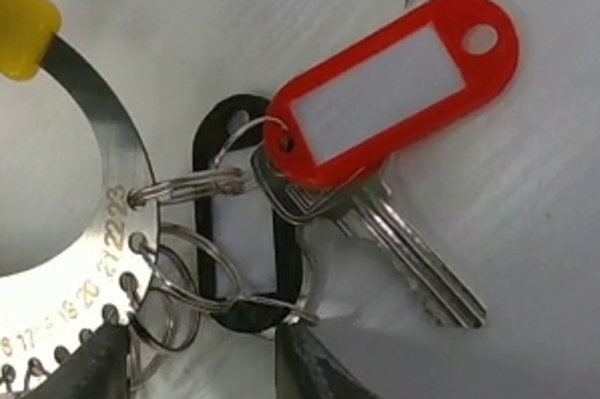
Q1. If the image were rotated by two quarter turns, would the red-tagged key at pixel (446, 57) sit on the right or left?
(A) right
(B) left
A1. (B)

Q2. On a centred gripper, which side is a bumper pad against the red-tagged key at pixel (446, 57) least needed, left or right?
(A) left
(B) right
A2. (A)

